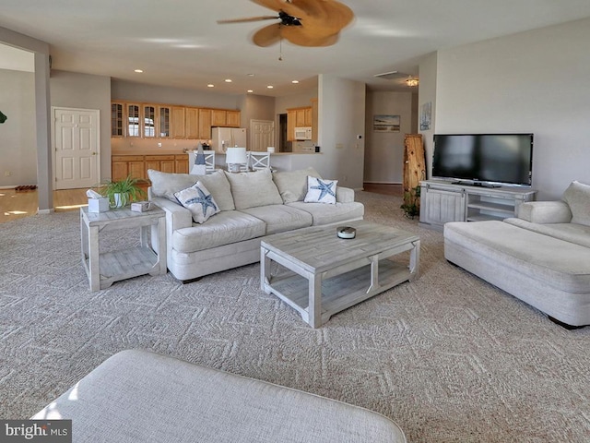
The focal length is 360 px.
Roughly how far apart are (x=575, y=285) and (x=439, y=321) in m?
0.87

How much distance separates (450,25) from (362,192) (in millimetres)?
4623

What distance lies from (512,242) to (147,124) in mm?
9231

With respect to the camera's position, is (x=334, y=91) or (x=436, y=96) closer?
(x=436, y=96)

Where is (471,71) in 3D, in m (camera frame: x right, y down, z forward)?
(2.62, -2.22, 5.42)

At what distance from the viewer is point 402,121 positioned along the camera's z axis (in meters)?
10.5

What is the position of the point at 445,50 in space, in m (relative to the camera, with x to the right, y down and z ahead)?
(2.35, -2.67, 5.70)

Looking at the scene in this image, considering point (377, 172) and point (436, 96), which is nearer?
point (436, 96)

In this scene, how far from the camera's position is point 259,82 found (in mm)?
8953

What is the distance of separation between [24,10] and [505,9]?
221 inches

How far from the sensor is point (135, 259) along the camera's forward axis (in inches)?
135

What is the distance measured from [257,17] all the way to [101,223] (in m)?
3.14

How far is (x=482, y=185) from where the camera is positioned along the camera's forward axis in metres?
4.96

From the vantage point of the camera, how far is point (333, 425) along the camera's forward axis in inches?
41.4

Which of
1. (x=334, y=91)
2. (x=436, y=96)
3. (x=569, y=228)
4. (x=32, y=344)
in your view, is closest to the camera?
(x=32, y=344)

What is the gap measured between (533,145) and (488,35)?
5.36 feet

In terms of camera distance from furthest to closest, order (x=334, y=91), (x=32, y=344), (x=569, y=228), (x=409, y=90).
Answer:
(x=409, y=90) → (x=334, y=91) → (x=569, y=228) → (x=32, y=344)

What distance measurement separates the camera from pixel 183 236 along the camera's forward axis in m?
3.02

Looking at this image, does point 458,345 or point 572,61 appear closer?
point 458,345

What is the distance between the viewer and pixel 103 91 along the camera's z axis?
8.49 meters

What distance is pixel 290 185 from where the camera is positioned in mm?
4613

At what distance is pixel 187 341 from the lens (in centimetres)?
225

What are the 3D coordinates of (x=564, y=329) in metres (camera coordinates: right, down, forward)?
(1.79, 0.72, 2.42)
